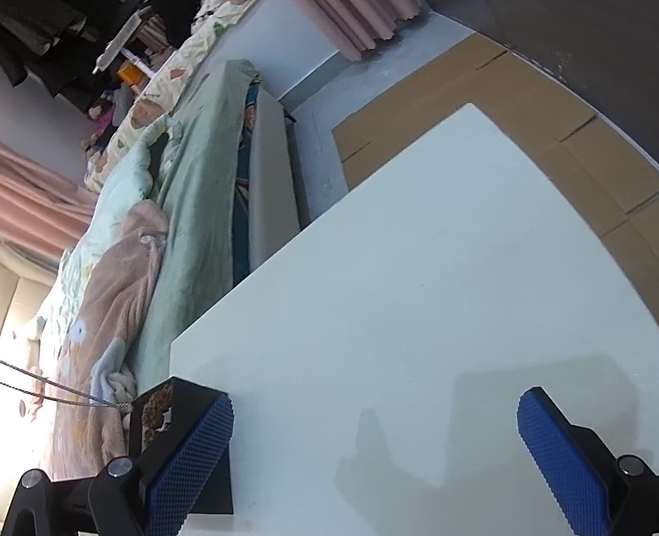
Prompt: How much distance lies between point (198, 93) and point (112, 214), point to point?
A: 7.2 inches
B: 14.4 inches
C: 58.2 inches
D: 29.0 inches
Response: D

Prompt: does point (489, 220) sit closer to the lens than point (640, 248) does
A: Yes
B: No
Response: A

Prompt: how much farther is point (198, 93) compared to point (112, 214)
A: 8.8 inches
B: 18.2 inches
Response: B

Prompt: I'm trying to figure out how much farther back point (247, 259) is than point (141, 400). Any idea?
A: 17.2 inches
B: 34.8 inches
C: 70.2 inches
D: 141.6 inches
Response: A

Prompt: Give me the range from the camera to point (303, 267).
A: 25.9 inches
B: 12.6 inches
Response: B

